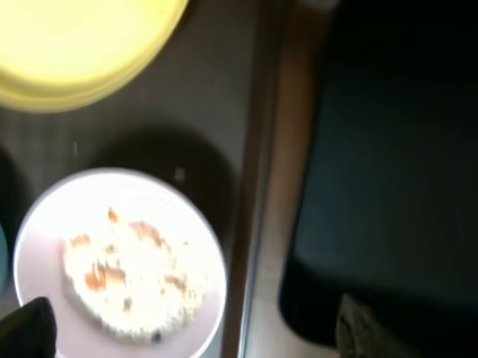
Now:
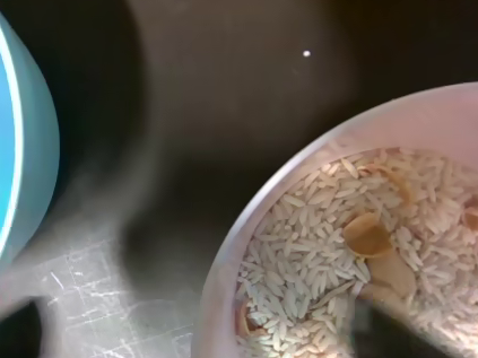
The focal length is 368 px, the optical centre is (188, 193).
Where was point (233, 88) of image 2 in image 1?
[52, 175]
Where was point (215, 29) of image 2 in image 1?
[34, 152]
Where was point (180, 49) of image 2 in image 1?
[23, 166]
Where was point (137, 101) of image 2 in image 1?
[14, 196]
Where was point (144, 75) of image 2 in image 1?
[13, 183]
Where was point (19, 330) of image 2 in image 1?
on the gripper
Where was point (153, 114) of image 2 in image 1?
[23, 199]
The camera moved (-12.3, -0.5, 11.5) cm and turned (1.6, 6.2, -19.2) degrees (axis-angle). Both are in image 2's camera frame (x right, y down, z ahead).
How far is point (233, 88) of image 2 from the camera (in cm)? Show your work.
In image 1: (52, 175)
Lens distortion: small
Without the rotation = (52, 175) rotated by (-1.6, -6.2, 19.2) degrees = (19, 132)
Shift in x = 19 - 233 = -214 px
Pixels from centre = 19 - 188 = -169 px
Depth = (focal length * move right - pixels from centre * move ahead) / shift = (368 * (-12.3) - (-169) * 11.5) / (-214) = (-4526.4 - (-1943.5)) / (-214) = -2582.9 / (-214) = 12.1 cm
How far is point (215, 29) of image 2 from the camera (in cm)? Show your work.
In image 1: (34, 152)
Lens distortion: small
Without the rotation = (34, 152) rotated by (-1.6, -6.2, 19.2) degrees = (8, 103)
Shift in x = 8 - 215 = -207 px
Pixels from centre = 8 - 188 = -180 px
Depth = (focal length * move right - pixels from centre * move ahead) / shift = (368 * (-12.3) - (-180) * 11.5) / (-207) = (-4526.4 - (-2070)) / (-207) = -2456.4 / (-207) = 11.9 cm
